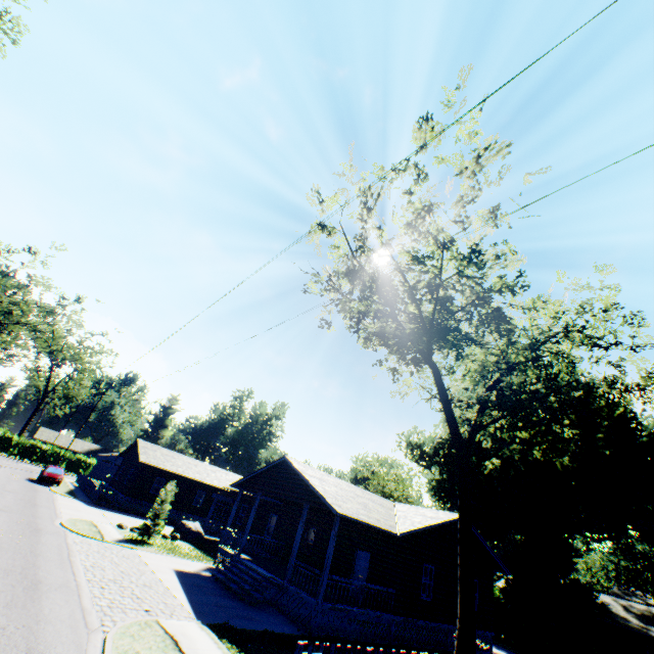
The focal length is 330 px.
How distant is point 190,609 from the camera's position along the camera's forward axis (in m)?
11.9

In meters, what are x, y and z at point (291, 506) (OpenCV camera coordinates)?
(-2.74, 13.93, 25.41)

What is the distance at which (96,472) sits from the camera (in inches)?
2569

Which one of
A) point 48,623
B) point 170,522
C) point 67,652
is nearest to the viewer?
point 67,652

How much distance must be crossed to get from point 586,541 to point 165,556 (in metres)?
46.5

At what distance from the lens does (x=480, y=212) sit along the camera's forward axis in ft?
40.7

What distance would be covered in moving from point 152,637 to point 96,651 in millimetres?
1676

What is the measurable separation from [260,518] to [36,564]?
18.4 metres

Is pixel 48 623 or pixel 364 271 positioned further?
pixel 364 271

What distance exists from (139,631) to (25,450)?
62.6 m

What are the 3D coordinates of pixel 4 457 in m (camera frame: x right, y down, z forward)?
(-46.80, 18.91, 47.47)

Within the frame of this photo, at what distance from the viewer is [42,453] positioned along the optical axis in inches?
2115

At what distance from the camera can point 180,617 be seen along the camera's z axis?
1083cm

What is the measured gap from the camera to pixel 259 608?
14.6m

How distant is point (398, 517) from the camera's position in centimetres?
1997

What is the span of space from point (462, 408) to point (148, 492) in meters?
34.2

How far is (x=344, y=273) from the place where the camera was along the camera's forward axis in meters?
17.4

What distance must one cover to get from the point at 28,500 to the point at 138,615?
19049 millimetres

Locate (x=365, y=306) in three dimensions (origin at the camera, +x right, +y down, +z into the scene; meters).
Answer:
(2.01, -1.10, 17.16)

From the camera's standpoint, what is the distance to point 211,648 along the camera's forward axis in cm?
919

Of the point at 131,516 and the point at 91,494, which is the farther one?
the point at 91,494

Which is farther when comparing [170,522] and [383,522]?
[170,522]

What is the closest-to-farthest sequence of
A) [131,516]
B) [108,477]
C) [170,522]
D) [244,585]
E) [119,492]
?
[244,585]
[131,516]
[170,522]
[119,492]
[108,477]
